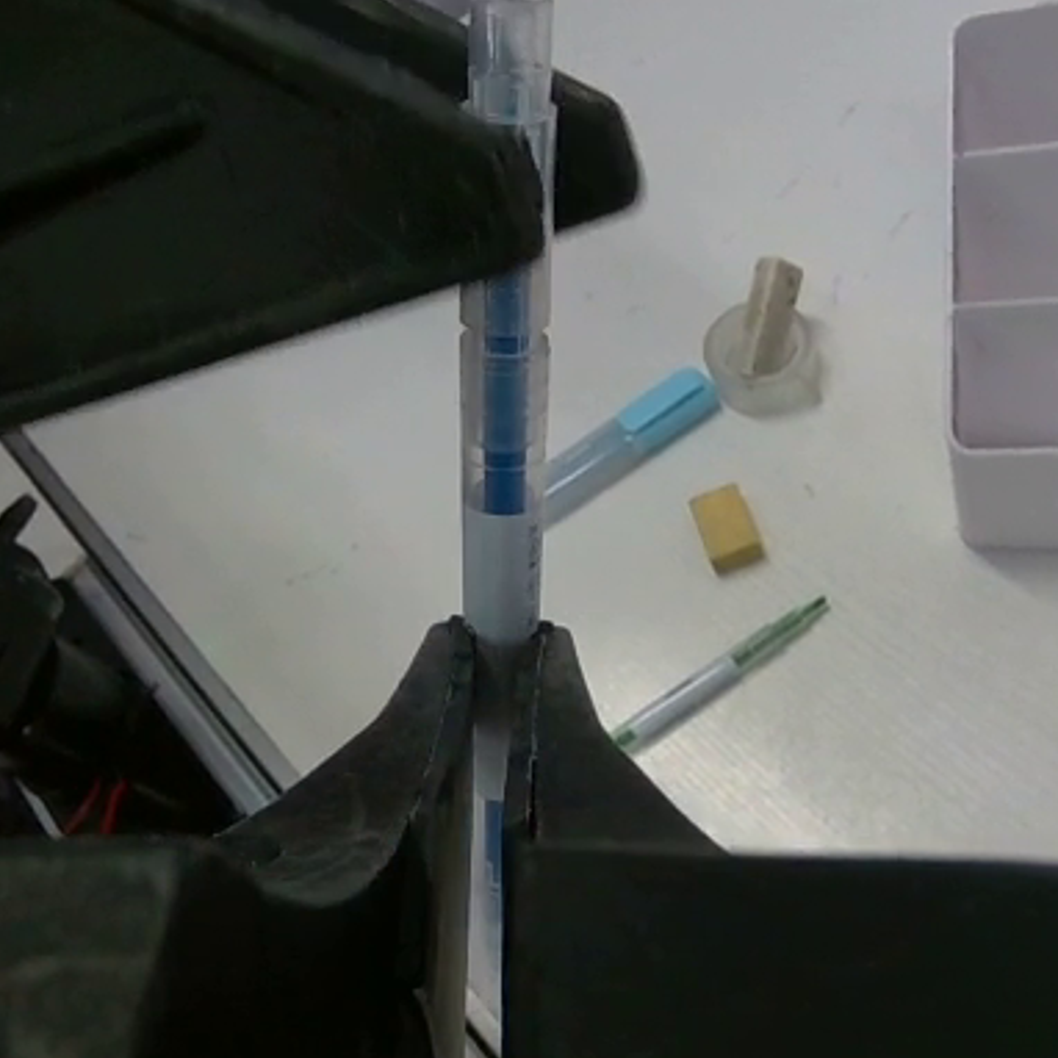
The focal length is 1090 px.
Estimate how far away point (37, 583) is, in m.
0.432
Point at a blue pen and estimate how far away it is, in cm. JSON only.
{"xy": [677, 400], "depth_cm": 49.0}
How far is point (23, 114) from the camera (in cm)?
11.3
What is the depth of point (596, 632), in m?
0.462
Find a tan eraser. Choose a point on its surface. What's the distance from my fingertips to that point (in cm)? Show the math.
Where the fingertips would meet: pixel (502, 655), depth ≈ 14.9 cm
Tan eraser: pixel (721, 510), depth ≈ 45.9 cm
Forward = object depth − fingertip depth = 45.9 − 14.9 = 31.0 cm
Right of the fingertips ≈ 8.0 cm
Down from the fingertips ≈ -2.1 cm
Straight-line distance = √(forward² + right² + down²) = √(31.0² + 8.0² + (-2.1)²) = 32.1 cm
